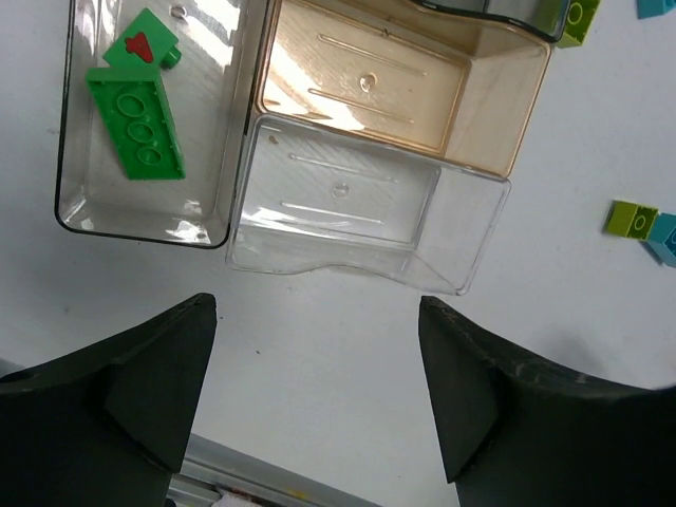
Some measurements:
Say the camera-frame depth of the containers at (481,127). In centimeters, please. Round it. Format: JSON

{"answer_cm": 28}

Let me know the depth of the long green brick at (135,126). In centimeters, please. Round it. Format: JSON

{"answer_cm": 21}

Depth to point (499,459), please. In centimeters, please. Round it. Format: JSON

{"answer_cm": 8}

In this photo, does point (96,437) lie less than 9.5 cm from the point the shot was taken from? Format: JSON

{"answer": true}

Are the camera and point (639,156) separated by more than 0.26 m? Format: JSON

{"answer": true}

